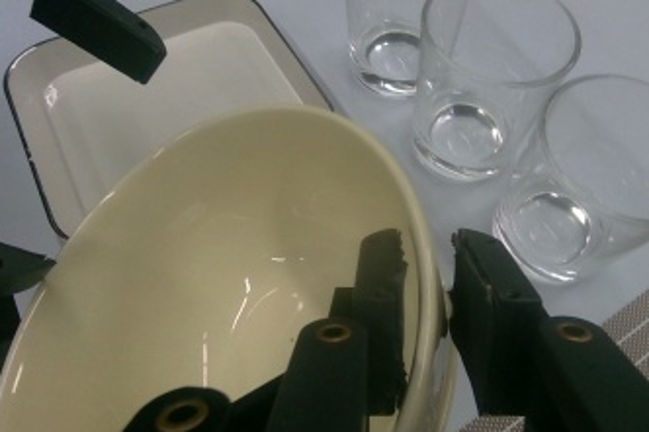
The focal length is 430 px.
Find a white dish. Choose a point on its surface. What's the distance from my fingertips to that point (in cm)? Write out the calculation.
Where the fingertips would meet: at (422, 259), depth ≈ 11.2 cm
White dish: at (96, 120), depth ≈ 25.0 cm
Forward = object depth - fingertip depth = 25.0 - 11.2 = 13.8 cm
Right of the fingertips ≈ -18.2 cm
Down from the fingertips ≈ -7.5 cm
Straight-line distance = √(forward² + right² + down²) = √(13.8² + (-18.2)² + (-7.5)²) = 24.0 cm
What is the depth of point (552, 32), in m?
0.203
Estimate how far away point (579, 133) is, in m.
0.208
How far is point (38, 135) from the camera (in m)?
0.235
